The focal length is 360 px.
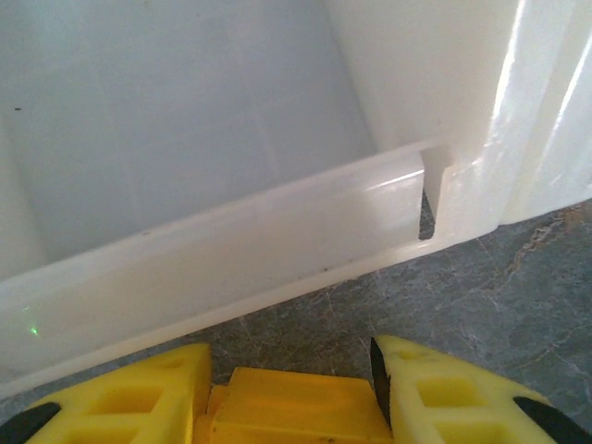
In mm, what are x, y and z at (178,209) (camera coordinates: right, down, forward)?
(-33, -4, 104)

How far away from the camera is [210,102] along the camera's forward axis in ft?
0.346

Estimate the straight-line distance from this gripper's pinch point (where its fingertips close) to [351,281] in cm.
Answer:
2.7

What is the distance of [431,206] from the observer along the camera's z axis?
0.219 ft

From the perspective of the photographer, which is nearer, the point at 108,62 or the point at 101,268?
the point at 101,268

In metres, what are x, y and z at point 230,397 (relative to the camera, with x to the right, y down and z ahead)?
(-0.014, 0.040, 0.082)

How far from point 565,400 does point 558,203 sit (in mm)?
68

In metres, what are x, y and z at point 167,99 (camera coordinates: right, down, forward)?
(-0.036, -0.036, 0.106)

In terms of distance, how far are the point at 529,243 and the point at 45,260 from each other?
140 mm

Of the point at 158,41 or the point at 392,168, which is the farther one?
the point at 158,41

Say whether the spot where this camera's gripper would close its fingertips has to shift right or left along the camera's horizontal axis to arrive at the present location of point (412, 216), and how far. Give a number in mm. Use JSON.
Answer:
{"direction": "right", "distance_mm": 21}

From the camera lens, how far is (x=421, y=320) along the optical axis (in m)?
0.105

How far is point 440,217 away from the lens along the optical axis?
68 millimetres

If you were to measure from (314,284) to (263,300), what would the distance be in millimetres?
11

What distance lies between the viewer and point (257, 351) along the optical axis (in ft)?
0.346

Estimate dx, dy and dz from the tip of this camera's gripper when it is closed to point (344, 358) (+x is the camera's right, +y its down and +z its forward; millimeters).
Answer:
(14, 5, 12)

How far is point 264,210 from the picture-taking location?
0.061m

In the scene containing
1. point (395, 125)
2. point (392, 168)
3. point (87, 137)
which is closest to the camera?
point (392, 168)

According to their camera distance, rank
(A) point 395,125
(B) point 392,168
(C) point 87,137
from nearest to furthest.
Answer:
(B) point 392,168
(A) point 395,125
(C) point 87,137

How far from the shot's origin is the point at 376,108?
9.3cm

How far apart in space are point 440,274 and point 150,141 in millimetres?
93

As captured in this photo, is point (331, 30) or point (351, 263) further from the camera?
point (331, 30)

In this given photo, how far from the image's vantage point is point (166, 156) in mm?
105

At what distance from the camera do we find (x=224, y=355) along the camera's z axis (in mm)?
85

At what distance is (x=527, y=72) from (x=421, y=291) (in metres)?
0.071

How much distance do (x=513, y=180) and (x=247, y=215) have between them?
47 mm
